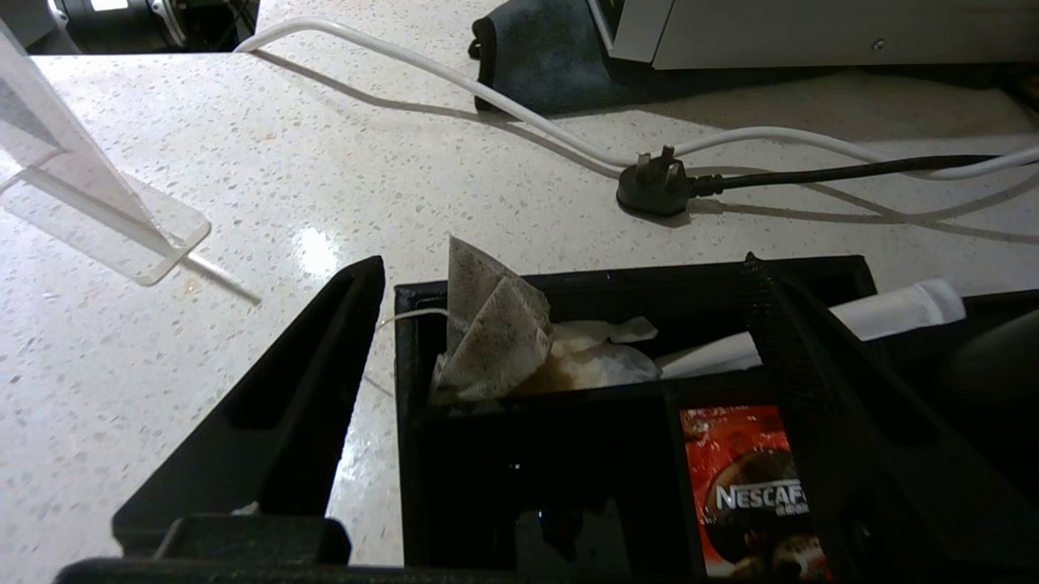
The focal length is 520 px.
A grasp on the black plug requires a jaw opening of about 1.5 inches.
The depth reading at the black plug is 11.1 inches.
